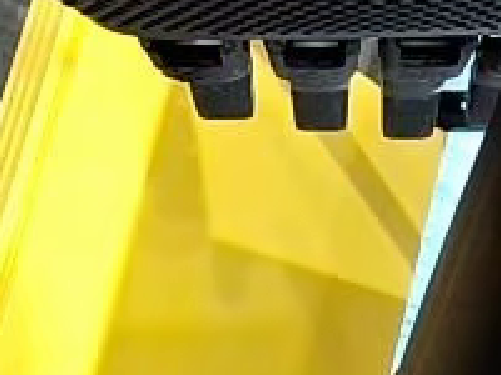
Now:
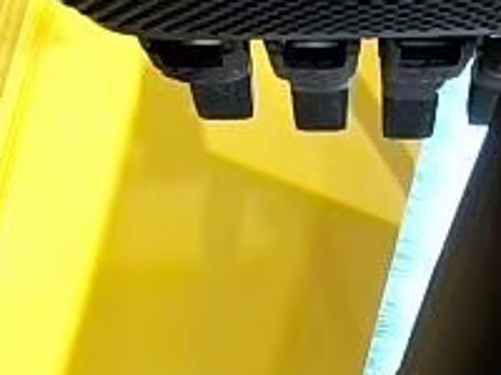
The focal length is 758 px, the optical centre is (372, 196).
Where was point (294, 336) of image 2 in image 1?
out of view
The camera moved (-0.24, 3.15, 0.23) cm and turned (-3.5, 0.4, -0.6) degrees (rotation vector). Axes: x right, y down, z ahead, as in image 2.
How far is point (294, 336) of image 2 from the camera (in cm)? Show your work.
Match in image 1: out of view, so can't triangulate
Depth by eye ~ 70.7 cm
